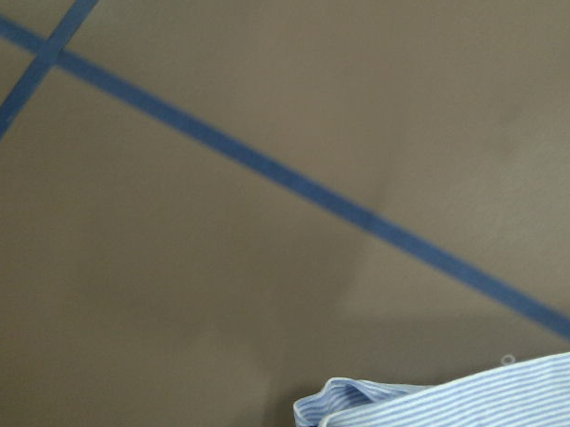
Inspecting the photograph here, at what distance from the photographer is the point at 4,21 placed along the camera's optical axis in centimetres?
22.1

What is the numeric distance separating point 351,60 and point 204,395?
181 millimetres

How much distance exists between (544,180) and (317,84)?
128mm

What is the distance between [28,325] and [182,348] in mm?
69

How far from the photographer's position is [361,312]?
0.672 feet

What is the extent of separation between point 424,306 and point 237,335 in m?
0.090

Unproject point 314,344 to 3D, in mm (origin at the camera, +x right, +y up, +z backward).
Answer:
(14, -61, -200)

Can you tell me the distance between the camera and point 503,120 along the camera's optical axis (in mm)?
229

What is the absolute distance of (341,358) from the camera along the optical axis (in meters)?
0.200

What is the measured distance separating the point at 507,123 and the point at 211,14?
0.166 meters

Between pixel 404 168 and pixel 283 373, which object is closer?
pixel 283 373

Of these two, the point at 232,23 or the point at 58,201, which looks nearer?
the point at 58,201

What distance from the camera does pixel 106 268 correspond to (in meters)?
0.201

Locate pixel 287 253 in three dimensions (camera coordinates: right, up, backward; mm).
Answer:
(1, -19, -208)

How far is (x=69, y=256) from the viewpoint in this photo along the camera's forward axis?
0.659ft

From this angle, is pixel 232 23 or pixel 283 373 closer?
pixel 283 373

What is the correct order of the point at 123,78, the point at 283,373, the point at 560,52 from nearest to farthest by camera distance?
1. the point at 283,373
2. the point at 123,78
3. the point at 560,52

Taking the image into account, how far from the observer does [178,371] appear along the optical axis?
0.194 meters

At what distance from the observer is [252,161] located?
8.50 inches

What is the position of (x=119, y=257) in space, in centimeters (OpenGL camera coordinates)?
(-7.7, -2.0, -20.2)

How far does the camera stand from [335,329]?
202 millimetres

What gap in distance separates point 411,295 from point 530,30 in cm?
16.4

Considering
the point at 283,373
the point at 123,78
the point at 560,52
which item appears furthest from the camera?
the point at 560,52
